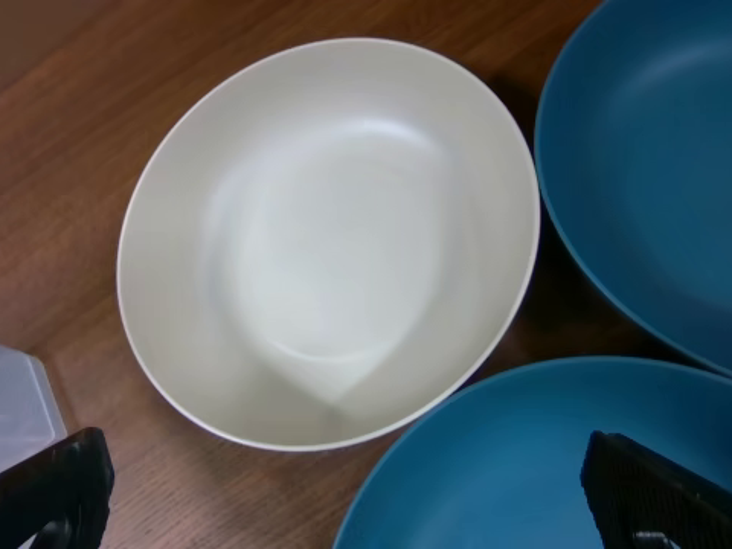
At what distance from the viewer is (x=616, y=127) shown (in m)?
0.25

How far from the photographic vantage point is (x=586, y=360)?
176 millimetres

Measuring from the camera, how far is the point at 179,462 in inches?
10.02

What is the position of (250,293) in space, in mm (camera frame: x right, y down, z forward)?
(-64, 11, 275)

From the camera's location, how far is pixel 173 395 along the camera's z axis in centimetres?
21.5

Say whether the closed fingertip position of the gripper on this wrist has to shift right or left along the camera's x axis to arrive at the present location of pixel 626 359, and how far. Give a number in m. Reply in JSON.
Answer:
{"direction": "right", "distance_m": 0.092}

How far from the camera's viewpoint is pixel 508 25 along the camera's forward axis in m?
0.29

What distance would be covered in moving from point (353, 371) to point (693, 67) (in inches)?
9.17

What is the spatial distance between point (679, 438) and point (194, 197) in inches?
10.23

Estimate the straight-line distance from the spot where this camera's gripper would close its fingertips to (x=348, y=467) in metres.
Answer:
0.15

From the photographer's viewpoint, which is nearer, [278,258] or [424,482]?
[424,482]

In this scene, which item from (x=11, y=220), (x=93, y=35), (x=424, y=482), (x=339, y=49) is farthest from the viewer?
(x=93, y=35)

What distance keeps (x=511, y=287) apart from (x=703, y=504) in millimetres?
138

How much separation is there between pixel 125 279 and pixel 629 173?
25.6 cm

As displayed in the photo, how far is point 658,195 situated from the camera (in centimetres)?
23.9

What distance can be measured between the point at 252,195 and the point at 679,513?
26.1 centimetres

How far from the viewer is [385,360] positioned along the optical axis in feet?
0.80

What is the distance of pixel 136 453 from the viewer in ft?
0.86

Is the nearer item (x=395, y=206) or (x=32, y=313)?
(x=395, y=206)

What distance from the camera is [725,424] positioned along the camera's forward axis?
178mm

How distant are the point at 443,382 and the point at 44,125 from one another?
357mm

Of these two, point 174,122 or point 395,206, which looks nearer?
point 395,206

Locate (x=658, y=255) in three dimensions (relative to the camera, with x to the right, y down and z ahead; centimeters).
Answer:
(13.6, -0.9, 23.0)

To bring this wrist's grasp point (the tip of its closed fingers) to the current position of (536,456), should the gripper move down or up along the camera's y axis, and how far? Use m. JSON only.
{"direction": "down", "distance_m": 0.044}

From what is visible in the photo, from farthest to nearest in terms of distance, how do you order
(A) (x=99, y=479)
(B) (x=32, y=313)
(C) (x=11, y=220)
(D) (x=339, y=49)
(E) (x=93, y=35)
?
1. (E) (x=93, y=35)
2. (C) (x=11, y=220)
3. (B) (x=32, y=313)
4. (D) (x=339, y=49)
5. (A) (x=99, y=479)

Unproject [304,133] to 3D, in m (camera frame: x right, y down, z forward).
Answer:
(-0.037, -0.083, 0.292)

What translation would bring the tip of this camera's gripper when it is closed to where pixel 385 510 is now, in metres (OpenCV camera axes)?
(0.009, 0.058, 0.099)
